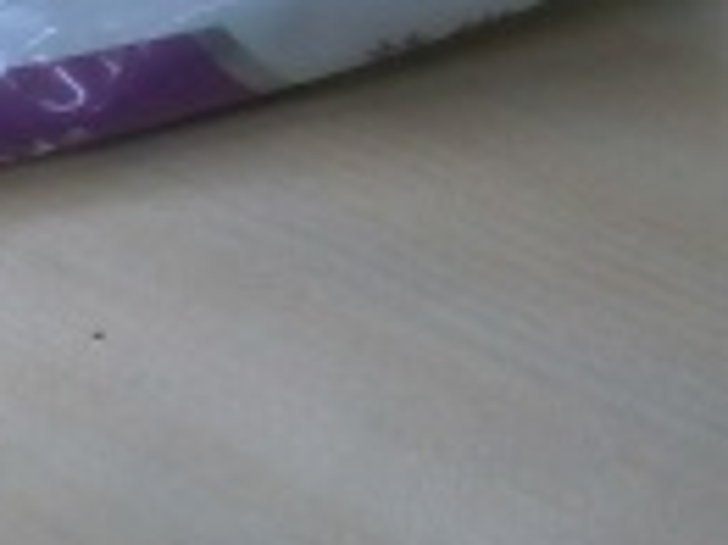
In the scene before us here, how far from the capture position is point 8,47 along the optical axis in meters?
0.142

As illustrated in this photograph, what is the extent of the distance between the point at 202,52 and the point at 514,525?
6.5 cm

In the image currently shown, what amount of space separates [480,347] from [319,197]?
0.028 meters

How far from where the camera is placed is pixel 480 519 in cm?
12.9

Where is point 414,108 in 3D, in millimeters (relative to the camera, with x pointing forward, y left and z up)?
(157, -6, 21)

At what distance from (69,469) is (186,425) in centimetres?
1.4

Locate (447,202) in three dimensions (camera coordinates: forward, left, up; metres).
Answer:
(0.149, -0.010, 0.008)

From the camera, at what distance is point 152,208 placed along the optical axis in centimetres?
15.1

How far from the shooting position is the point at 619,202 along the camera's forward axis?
0.148 meters

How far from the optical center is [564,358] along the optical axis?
5.44 inches

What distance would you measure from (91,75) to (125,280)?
25mm

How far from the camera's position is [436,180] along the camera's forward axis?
0.151 m

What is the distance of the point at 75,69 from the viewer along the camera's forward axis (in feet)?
0.470

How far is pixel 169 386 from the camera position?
13.9cm

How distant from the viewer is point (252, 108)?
15.8cm

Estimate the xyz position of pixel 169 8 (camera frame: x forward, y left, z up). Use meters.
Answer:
(0.141, 0.023, 0.031)

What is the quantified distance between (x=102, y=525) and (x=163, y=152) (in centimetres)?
5.0

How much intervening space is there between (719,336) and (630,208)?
0.019 meters
